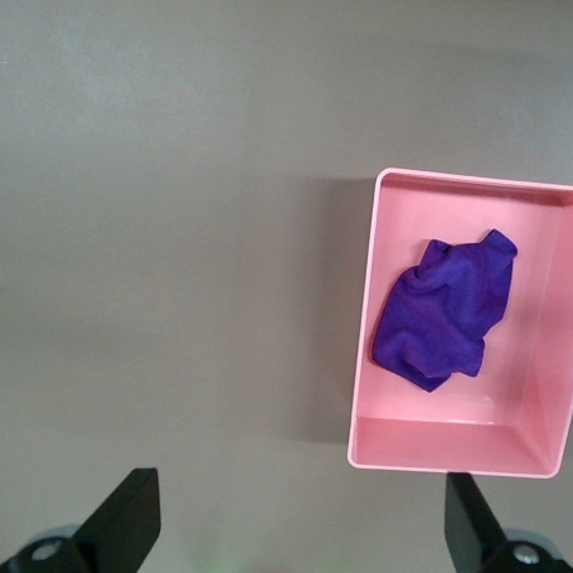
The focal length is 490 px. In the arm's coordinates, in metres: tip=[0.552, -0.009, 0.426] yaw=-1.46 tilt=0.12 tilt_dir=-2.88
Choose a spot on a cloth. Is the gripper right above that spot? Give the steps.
Cloth: pixel (446, 301)
Where the gripper would land: (319, 271)
Gap right in the image ~ 0.144 m
Gap up in the image ~ -0.032 m
Image right, in the arm's axes = (cos(yaw), sin(yaw)) = (cos(-1.46), sin(-1.46)) = (0.111, -0.994)
Image up, in the arm's axes = (-sin(yaw), cos(yaw)) = (0.994, 0.111)
Move = gap right * image right + gap up * image up = 0.144 * (0.111, -0.994) + (-0.032) * (0.994, 0.111) = (-0.016, -0.147) m
Target = tip + move = (0.552, -0.009) + (-0.016, -0.147) = (0.536, -0.156) m
Distance to move = sqrt((-0.016)**2 + (-0.147)**2) = 0.148 m
Lined up (within 0.02 m)? 0.148 >= 0.02, so no
